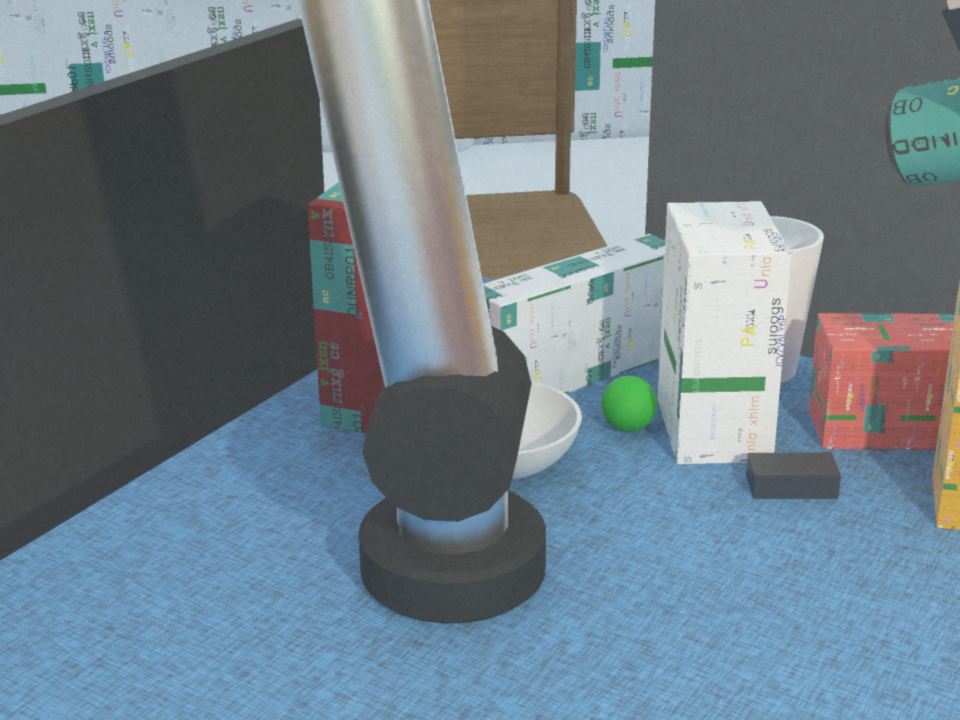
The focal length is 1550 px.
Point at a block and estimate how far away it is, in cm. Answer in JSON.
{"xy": [793, 475], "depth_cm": 101.8}
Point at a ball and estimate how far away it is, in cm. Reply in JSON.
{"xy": [629, 403], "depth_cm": 108.7}
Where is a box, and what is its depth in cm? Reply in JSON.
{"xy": [585, 313], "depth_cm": 114.7}
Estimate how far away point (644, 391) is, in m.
1.092
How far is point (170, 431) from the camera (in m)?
1.342
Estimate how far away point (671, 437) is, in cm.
109.0
